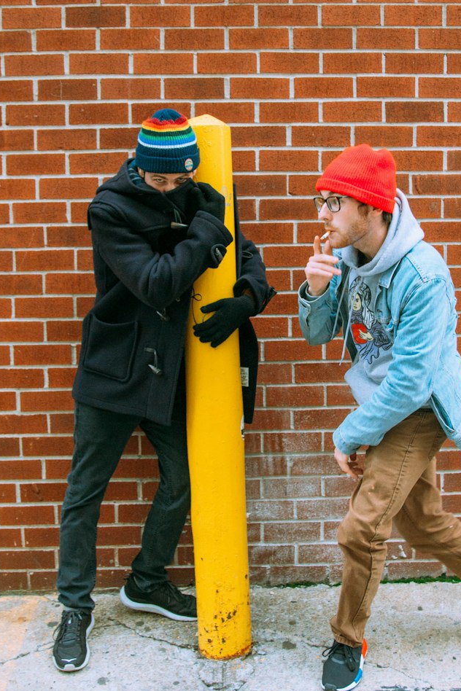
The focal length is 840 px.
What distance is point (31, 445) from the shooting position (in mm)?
3688

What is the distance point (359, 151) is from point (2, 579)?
2.42 meters

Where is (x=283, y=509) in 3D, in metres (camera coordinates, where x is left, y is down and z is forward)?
(-0.23, 0.72, 3.70)

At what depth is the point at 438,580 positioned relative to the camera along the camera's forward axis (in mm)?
3769

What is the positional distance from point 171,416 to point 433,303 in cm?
110

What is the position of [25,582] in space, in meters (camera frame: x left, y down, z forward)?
(0.89, 1.03, 3.76)

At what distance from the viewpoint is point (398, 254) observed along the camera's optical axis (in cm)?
272

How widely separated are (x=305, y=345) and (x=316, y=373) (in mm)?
131

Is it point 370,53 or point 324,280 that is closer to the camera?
point 324,280

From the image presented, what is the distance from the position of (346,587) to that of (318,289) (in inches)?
41.5

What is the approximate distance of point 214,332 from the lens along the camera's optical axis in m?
2.95

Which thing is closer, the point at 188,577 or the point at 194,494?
the point at 194,494

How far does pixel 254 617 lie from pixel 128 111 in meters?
2.15

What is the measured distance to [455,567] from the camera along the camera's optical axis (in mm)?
3172

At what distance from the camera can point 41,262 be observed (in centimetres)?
359

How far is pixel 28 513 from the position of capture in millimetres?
3721

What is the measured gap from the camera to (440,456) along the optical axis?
370cm

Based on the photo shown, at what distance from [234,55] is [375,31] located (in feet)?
1.97

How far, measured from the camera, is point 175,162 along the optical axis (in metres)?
2.85

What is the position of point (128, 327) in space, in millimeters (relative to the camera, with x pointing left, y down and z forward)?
(372, -66, 3110)
